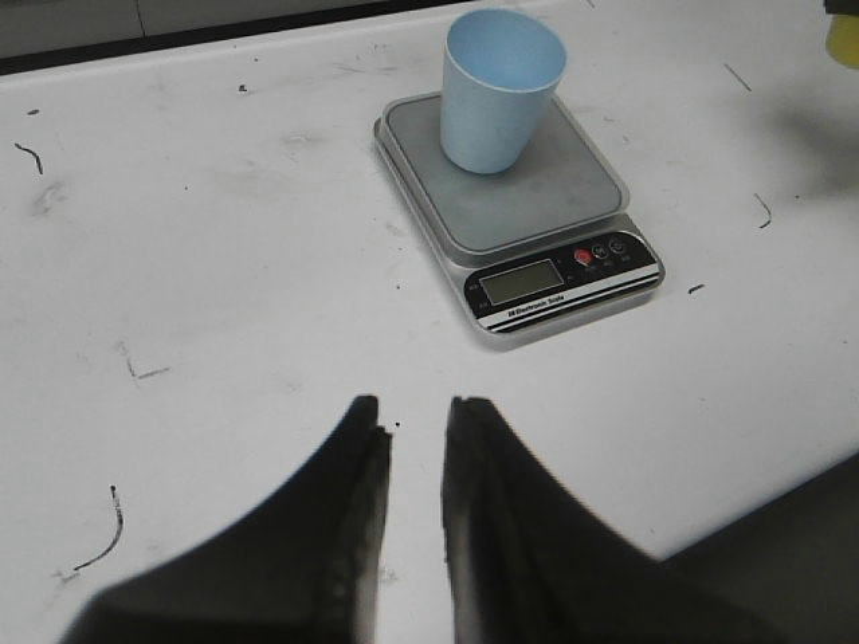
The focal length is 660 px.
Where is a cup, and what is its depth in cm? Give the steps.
Pixel: (505, 59)
Endpoints: (443, 67), (542, 113)
Size in the image = sqrt((542 - 443)**2 + (113 - 67)**2) = 109 px
Physical size ~ 6.6 cm
Distance from the camera = focal length * physical size / size in the image = 660 * 6.6 / 109 = 40.0 cm
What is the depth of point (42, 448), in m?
0.351
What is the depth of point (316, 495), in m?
0.084
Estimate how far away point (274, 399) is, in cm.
38.3
